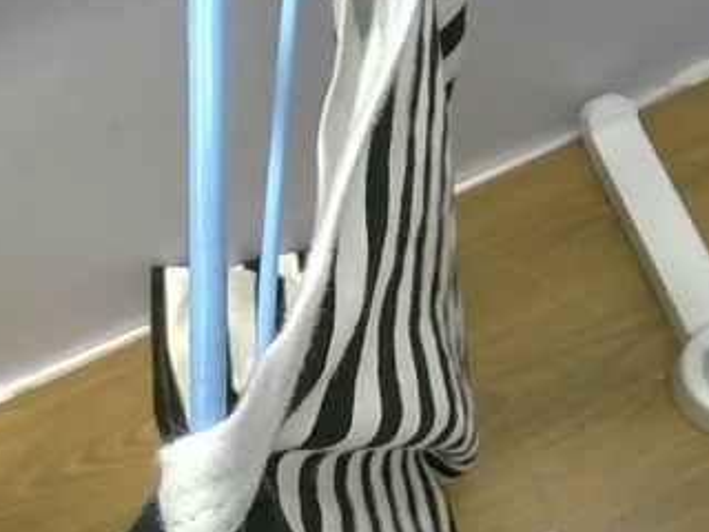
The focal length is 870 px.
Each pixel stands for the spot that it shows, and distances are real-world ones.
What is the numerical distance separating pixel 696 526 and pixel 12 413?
0.417 m

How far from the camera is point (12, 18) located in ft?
1.171

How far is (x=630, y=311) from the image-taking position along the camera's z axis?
52.5 centimetres

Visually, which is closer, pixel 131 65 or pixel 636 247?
pixel 131 65

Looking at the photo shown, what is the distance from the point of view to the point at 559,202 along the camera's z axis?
56.4 cm

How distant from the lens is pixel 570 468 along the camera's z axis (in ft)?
1.596

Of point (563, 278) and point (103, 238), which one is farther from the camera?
point (563, 278)

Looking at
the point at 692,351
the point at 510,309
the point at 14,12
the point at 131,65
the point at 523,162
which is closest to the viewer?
the point at 14,12

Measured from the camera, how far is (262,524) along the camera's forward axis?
0.351 feet

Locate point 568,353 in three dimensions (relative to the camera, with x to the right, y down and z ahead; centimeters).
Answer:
(12.3, 5.2, 51.8)

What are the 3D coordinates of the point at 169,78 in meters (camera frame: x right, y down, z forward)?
(-0.088, -0.088, 0.418)

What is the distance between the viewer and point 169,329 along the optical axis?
1.797ft

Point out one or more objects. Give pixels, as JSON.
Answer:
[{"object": "hanger", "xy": [209, 162]}]

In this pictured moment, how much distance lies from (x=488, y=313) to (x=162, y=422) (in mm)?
211

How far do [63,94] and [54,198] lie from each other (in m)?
0.070

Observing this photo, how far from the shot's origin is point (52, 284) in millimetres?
501

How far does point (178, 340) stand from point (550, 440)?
23.4cm

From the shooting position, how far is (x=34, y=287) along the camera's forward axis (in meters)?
0.496
